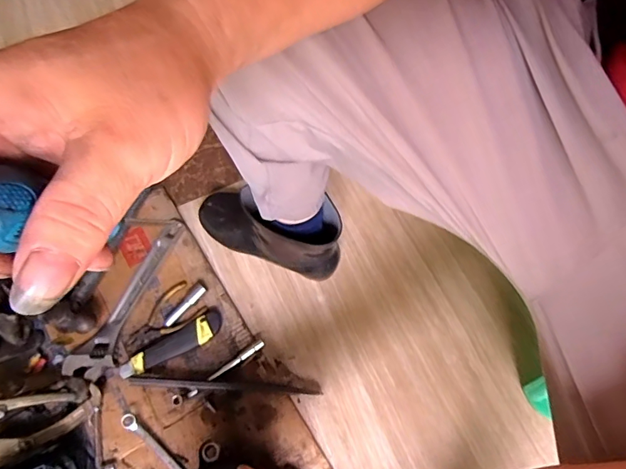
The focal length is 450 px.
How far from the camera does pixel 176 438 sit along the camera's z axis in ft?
2.059

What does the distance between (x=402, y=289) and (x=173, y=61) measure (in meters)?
0.597

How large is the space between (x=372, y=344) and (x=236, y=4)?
0.561m

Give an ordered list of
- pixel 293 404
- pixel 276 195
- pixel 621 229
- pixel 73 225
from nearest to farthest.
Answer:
pixel 73 225 → pixel 621 229 → pixel 276 195 → pixel 293 404

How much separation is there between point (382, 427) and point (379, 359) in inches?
3.60

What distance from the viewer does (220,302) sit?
0.702 m

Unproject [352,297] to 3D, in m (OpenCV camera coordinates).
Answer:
(0.063, 0.100, 0.705)

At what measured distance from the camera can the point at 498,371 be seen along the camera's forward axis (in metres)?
0.645

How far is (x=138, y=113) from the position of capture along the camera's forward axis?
0.499 feet

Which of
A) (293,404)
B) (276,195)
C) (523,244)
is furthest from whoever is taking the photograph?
(293,404)

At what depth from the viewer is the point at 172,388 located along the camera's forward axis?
0.639 metres

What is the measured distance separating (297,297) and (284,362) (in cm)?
10.1

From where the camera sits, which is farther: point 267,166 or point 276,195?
point 276,195

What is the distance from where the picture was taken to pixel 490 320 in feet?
2.176

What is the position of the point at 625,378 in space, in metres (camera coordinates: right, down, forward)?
(0.199, 0.092, 0.285)

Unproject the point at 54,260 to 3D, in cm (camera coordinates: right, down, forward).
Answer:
(-8.1, 0.8, 14.1)

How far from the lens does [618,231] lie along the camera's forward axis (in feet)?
0.909

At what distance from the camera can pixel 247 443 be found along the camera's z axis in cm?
62.4

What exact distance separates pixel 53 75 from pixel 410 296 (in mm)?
621

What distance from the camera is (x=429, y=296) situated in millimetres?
694

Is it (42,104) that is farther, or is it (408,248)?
(408,248)

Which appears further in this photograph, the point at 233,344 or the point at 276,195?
the point at 233,344

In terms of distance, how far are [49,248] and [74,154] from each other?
0.032m
